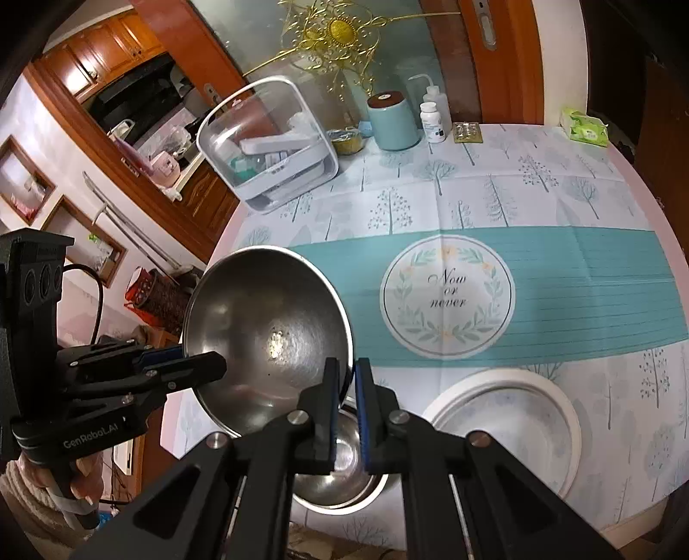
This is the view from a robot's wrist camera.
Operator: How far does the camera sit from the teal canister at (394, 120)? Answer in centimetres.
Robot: 49.2 centimetres
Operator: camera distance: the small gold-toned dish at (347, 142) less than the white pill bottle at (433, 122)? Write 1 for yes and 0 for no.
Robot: 0
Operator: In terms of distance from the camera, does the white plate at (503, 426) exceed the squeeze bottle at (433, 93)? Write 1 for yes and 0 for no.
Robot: 0
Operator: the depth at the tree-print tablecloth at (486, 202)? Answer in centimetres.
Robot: 40.3 centimetres
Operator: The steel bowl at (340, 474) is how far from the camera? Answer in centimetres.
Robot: 24.6 centimetres
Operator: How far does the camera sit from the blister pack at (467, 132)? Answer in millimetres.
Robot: 508 millimetres
